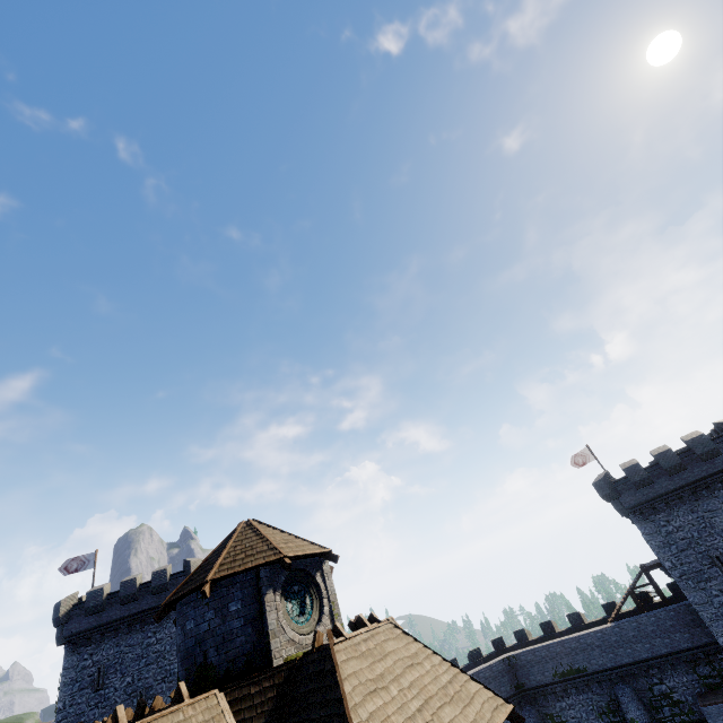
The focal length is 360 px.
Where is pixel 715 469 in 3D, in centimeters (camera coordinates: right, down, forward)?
(2743, 836, 2800)

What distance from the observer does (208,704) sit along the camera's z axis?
9.41 m

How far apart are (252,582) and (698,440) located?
34.7m

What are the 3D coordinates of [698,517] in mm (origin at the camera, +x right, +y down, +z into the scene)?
(26192, 12153, 28078)

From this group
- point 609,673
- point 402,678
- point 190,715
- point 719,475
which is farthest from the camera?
point 609,673

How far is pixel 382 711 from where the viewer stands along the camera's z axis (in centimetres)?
878

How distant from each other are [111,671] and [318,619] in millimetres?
29147

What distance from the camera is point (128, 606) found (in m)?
31.3

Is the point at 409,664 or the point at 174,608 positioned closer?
the point at 409,664

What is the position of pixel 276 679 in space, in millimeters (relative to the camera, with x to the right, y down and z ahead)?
(-2381, 8879, 10094)

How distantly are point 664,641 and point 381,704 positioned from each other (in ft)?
113

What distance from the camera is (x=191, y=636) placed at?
11.4 meters

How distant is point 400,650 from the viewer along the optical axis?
11.1 m

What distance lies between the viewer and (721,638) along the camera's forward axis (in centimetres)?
2561

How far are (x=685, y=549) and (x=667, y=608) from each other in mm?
6140

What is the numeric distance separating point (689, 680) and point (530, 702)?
1300 cm

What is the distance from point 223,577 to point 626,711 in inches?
1474

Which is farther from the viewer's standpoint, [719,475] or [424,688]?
[719,475]

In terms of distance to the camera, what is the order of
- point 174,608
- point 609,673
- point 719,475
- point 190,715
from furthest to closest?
point 609,673
point 719,475
point 174,608
point 190,715

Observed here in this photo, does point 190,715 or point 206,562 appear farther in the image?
point 206,562

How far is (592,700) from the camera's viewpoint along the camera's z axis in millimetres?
30953

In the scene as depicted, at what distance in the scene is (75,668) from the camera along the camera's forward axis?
2891 cm

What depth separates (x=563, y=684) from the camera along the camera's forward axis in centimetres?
3206
